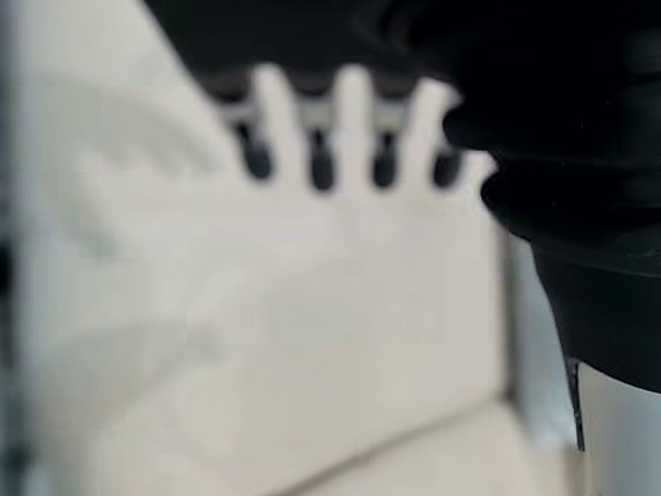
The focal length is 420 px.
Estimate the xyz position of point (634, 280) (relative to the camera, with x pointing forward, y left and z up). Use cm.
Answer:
(7.8, -6.0, -0.6)

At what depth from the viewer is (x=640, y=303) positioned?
80 mm

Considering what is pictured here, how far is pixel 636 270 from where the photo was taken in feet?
0.231

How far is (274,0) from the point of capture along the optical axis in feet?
0.259

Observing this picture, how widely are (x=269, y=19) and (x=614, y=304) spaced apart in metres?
0.091

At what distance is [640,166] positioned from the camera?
0.200 ft

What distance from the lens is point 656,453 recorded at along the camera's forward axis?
0.303 feet

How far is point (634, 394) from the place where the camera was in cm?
9.1

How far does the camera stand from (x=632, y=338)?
8.5 centimetres

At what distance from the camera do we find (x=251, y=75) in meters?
0.108

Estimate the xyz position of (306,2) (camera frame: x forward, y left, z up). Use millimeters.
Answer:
(78, 4, 44)

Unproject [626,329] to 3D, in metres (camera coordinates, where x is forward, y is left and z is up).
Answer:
(0.085, -0.063, -0.018)

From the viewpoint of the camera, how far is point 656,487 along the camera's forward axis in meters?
0.096

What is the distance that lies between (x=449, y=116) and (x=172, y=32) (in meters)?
0.059
